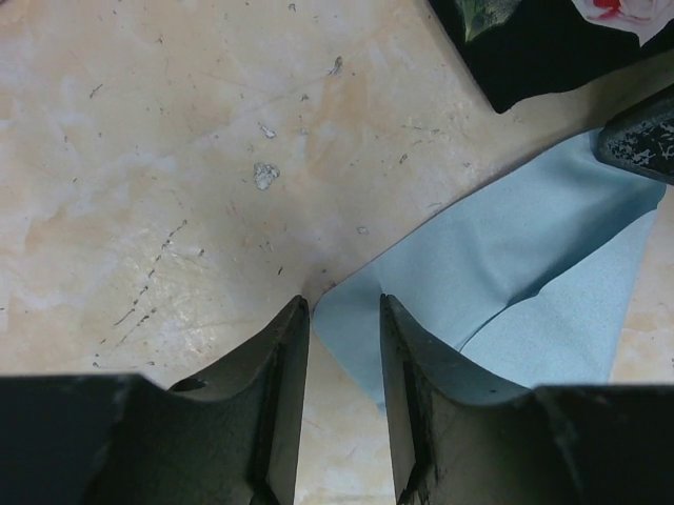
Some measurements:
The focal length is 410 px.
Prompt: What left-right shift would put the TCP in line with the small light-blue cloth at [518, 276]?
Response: 6.4 cm right.

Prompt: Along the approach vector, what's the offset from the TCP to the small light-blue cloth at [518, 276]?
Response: 1.0 cm.

